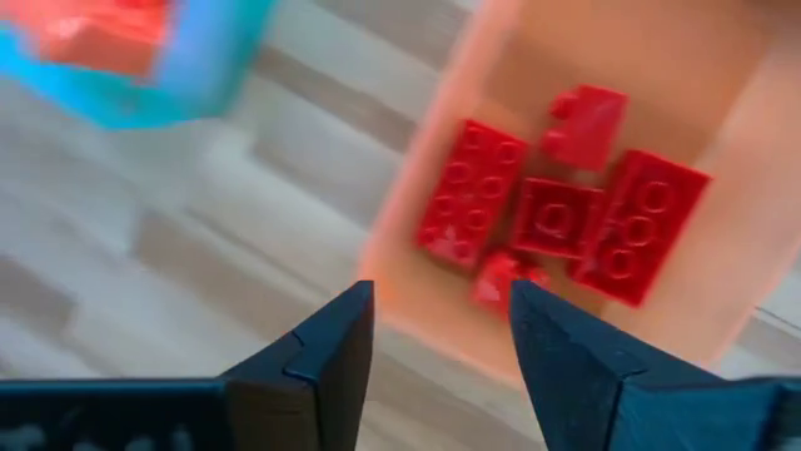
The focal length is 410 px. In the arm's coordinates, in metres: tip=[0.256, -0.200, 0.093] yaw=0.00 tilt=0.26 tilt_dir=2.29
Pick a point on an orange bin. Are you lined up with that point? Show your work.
Orange bin: pixel (739, 113)
Spot straight below the gripper: (462, 240)
Offset right in the image: about 0.120 m
Offset up in the image: about 0.057 m
Image right, in the arm's axes = (cos(yaw), sin(yaw)) = (cos(0.00), sin(0.00)) = (1.000, 0.000)
Image up, in the arm's axes = (-sin(yaw), cos(yaw)) = (0.000, 1.000)
Move = offset right * image right + offset up * image up = 0.120 * (1.000, 0.000) + 0.057 * (0.000, 1.000) = (0.120, 0.057) m
New position = tip + move = (0.256, -0.200) + (0.120, 0.057) = (0.376, -0.143) m
Distance to move = sqrt(0.120^2 + 0.057^2) = 0.133 m
Lined up (within 0.02 m)? 0.133 >= 0.02, so no
